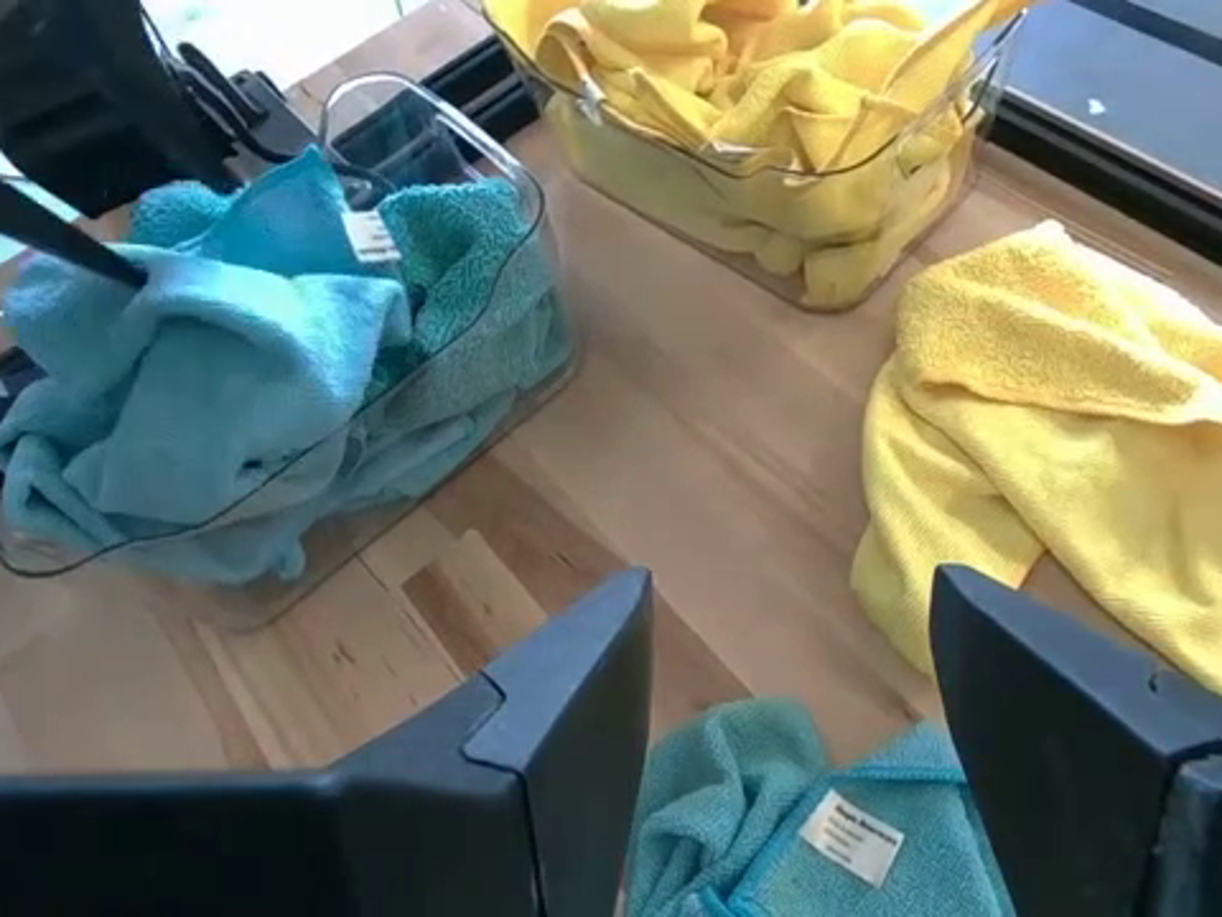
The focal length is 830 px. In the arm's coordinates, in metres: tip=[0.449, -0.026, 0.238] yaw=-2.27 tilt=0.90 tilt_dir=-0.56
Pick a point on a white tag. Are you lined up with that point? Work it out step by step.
White tag: pixel (849, 836)
Going straight down, the gripper lands at: (862, 815)
Error right in the image ~ -0.006 m
Error up in the image ~ -0.007 m
Image right, in the arm's axes = (cos(yaw), sin(yaw)) = (cos(-2.27), sin(-2.27)) = (-0.644, -0.765)
Image up, in the arm's axes = (-sin(yaw), cos(yaw)) = (0.765, -0.644)
Move = error right * image right + error up * image up = -0.006 * (-0.644, -0.765) + (-0.007) * (0.765, -0.644) = (-0.001, 0.009) m
New position = tip + move = (0.449, -0.026) + (-0.001, 0.009) = (0.448, -0.017) m
Length of the move = sqrt((-0.001)**2 + 0.009**2) = 0.009 m
Lined up (within 0.02 m)? 0.009 < 0.02, so yes
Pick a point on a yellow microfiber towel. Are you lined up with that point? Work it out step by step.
Yellow microfiber towel: pixel (1057, 431)
Going straight down, the gripper lands at: (862, 815)
Error right in the image ~ 0.098 m
Error up in the image ~ 0.154 m
Image right, in the arm's axes = (cos(yaw), sin(yaw)) = (cos(-2.27), sin(-2.27)) = (-0.644, -0.765)
Image up, in the arm's axes = (-sin(yaw), cos(yaw)) = (0.765, -0.644)
Move = error right * image right + error up * image up = 0.098 * (-0.644, -0.765) + 0.154 * (0.765, -0.644) = (0.055, -0.174) m
New position = tip + move = (0.449, -0.026) + (0.055, -0.174) = (0.504, -0.200) m
Length of the move = sqrt(0.055**2 + (-0.174)**2) = 0.182 m
Lined up (within 0.02 m)? 0.182 >= 0.02, so no
